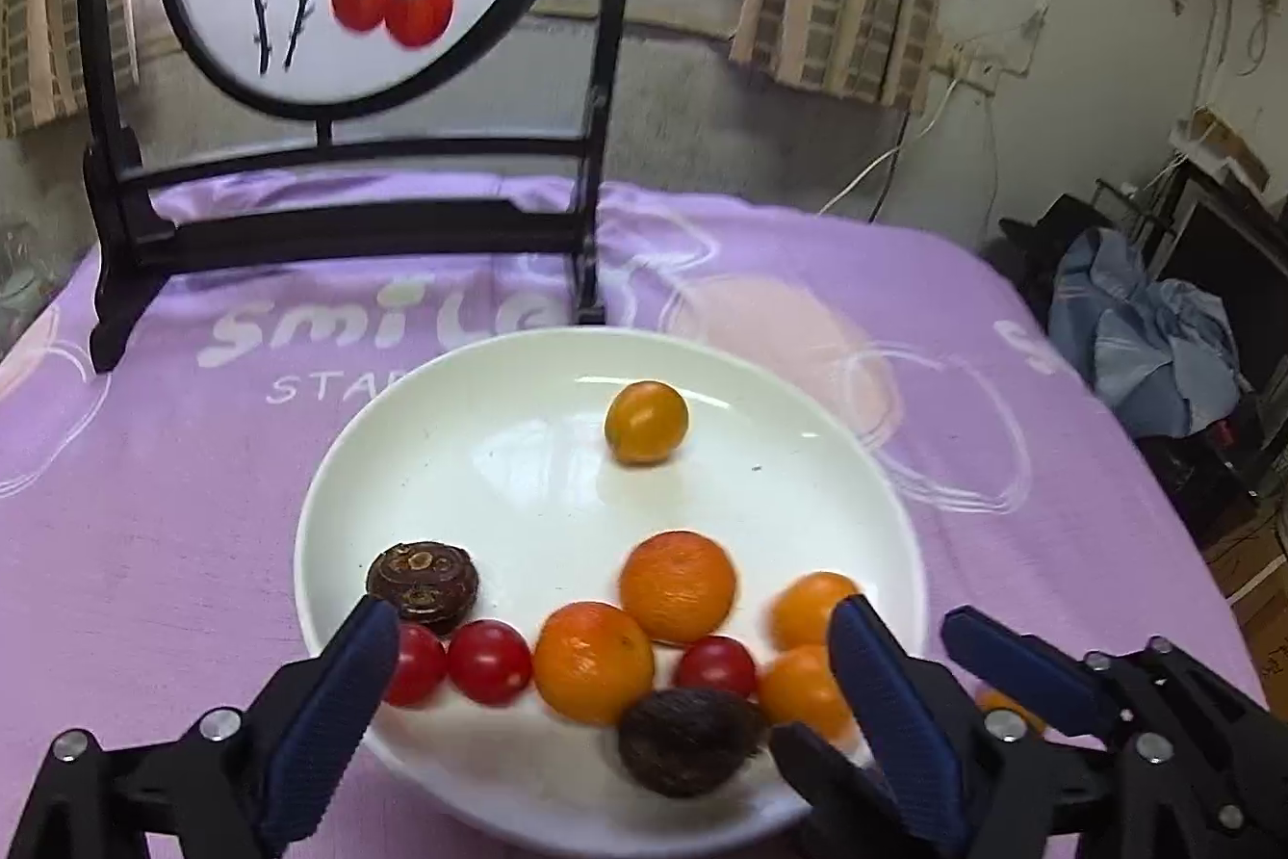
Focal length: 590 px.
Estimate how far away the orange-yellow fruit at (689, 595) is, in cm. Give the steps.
Real size ~ 4.2 cm
Opposite edges: (638, 544), (719, 625)
Size in the image = sqrt((719 - 638)**2 + (625 - 544)**2) = 115 px
Depth = focal length * real size / size in the image = 590 * 4.2 / 115 = 21.5 cm
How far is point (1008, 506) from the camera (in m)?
0.295
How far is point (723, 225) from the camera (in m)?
0.469
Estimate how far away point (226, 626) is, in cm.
19.8
